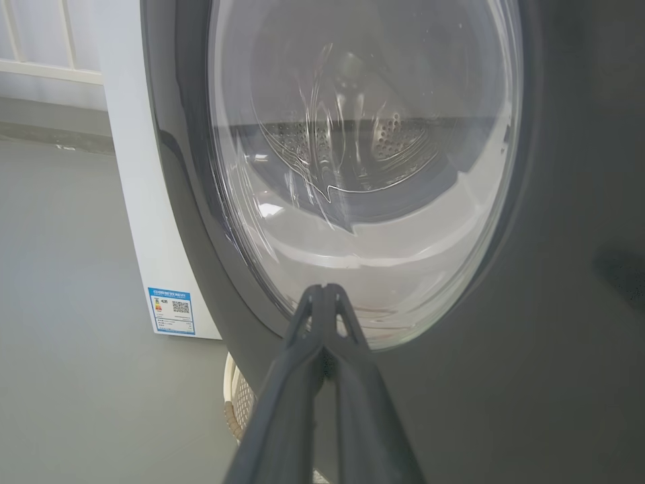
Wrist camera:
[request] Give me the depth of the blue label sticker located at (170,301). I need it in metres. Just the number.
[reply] 0.533
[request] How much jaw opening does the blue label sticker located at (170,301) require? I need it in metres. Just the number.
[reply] 0.068
